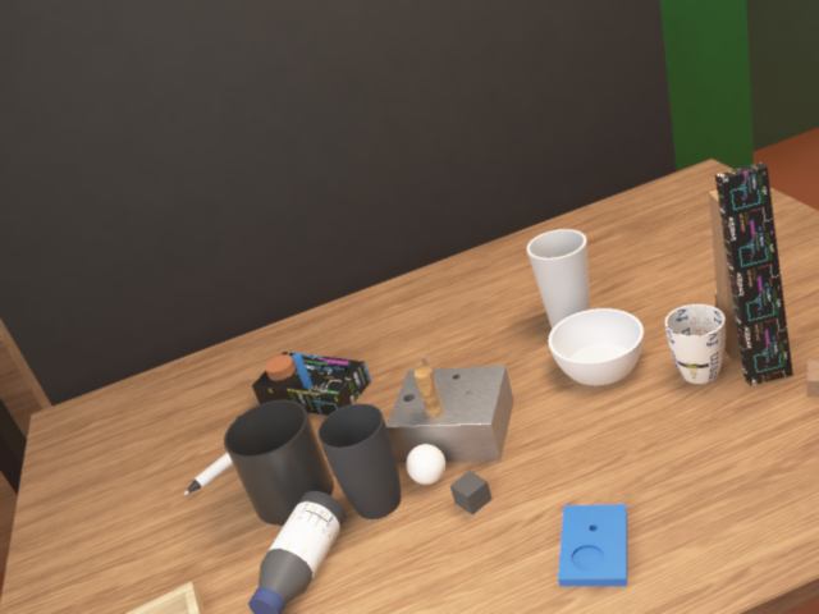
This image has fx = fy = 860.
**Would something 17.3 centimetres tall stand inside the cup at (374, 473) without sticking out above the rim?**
no

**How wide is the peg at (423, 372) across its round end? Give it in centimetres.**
1.8 centimetres

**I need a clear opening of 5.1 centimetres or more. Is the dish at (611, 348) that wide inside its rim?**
yes

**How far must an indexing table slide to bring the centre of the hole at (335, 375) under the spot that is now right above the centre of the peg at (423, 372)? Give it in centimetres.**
18.2 centimetres

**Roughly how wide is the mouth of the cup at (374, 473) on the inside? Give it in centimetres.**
6.2 centimetres

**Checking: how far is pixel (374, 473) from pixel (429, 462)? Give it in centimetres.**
6.6 centimetres

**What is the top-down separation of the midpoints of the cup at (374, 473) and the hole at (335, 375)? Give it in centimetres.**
20.2 centimetres

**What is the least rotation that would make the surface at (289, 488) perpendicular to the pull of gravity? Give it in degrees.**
90°

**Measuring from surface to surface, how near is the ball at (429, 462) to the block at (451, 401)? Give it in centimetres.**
0.5 centimetres

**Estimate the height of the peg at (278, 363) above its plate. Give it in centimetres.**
1.3 centimetres

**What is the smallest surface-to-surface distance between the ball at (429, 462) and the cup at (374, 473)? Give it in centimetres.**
1.0 centimetres

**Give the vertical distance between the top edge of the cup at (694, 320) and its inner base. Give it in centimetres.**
6.7 centimetres

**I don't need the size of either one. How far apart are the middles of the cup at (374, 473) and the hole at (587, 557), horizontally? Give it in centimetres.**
23.0 centimetres

